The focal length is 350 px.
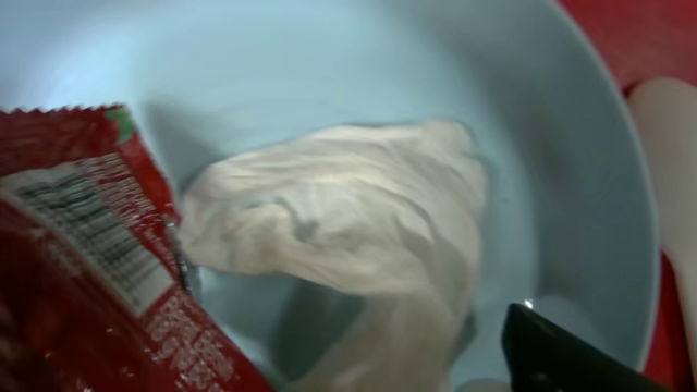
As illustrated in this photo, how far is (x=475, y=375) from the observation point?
10.6cm

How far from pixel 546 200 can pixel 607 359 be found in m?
0.05

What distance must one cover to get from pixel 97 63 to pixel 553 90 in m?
0.12

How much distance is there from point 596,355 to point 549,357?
0.01 m

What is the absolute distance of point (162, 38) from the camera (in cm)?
8.7

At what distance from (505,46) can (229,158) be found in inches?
3.02

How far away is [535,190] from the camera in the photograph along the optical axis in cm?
10.0

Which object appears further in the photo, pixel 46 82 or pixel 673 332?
pixel 673 332

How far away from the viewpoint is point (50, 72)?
8.3 cm

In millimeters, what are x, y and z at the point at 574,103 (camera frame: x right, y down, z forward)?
(59, -25, 92)

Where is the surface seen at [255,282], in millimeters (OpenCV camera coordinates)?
(-26, 24, 99)

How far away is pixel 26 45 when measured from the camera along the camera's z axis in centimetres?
8.2

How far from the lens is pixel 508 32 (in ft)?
0.29

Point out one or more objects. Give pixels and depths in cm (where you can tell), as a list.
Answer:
- crumpled white napkin (349, 230): 9.5 cm
- red wrapper (76, 250)

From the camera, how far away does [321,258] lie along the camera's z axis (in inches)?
3.74

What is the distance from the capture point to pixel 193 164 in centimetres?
9.3
